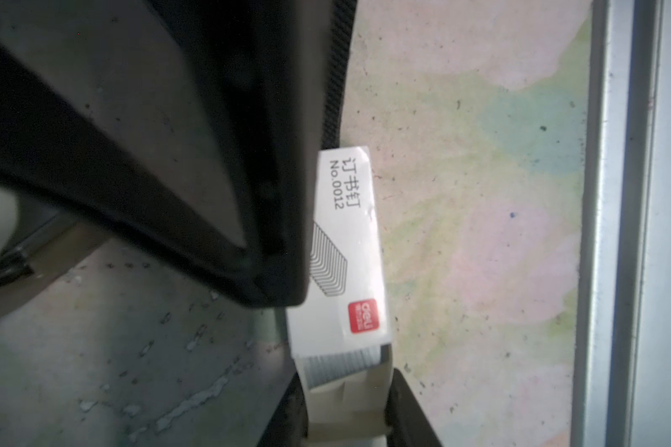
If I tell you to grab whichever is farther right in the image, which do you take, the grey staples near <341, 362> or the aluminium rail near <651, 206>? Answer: The aluminium rail
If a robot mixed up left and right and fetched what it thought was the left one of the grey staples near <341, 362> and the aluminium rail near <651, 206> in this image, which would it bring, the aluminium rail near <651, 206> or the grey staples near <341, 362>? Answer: The aluminium rail
